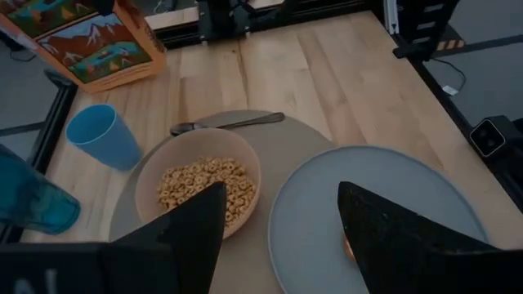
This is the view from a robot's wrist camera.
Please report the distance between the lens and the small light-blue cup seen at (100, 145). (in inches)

15.4

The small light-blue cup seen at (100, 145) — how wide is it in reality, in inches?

2.7

